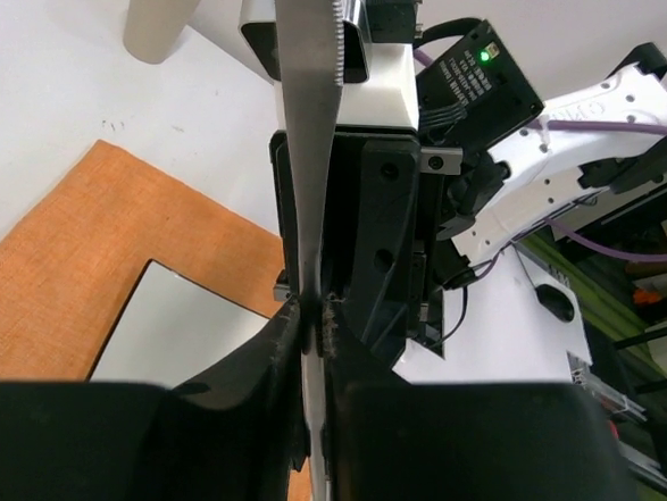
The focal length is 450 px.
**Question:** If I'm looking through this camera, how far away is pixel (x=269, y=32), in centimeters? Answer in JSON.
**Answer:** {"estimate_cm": 14.6}

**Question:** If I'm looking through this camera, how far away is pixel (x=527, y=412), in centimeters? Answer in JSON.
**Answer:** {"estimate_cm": 3.2}

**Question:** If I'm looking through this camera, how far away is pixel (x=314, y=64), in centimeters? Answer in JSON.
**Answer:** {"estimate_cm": 10.5}

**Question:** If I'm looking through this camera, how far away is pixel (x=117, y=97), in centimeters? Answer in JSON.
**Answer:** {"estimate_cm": 57.4}

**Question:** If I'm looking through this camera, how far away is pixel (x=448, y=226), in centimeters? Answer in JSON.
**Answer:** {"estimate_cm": 31.1}

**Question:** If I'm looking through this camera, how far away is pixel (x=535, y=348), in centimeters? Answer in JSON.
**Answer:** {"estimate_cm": 89.0}

